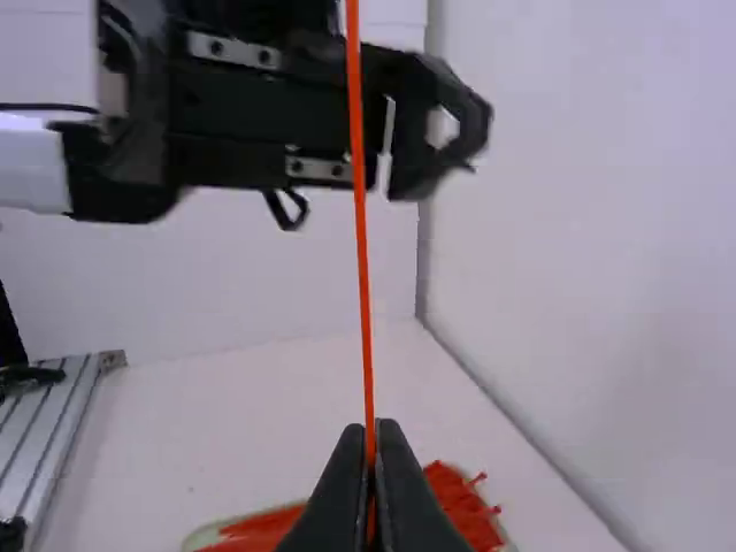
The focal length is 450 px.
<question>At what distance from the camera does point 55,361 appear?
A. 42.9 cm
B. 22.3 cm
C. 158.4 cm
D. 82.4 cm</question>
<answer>D</answer>
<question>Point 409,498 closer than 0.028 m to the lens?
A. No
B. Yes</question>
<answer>A</answer>
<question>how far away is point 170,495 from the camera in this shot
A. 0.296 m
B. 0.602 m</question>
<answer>B</answer>
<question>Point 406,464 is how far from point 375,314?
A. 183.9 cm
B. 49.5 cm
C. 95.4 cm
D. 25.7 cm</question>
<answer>C</answer>
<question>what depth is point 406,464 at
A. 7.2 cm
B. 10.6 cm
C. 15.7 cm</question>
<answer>A</answer>
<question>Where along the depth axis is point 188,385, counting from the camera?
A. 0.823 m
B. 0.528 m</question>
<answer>A</answer>
